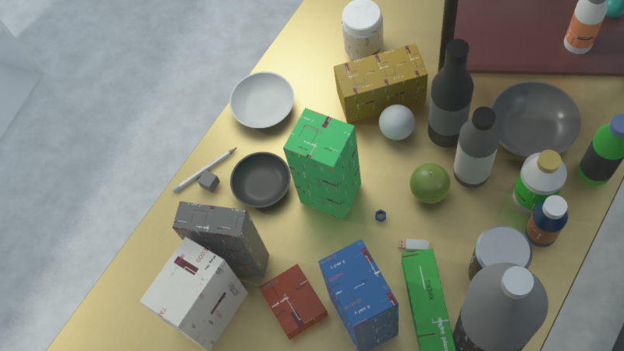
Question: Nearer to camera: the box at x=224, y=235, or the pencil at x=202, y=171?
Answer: The box.

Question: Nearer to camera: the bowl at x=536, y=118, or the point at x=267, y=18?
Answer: The bowl at x=536, y=118.

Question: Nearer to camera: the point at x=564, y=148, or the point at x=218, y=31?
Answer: The point at x=564, y=148.

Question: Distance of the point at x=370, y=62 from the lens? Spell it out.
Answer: One thousand one hundred four millimetres.

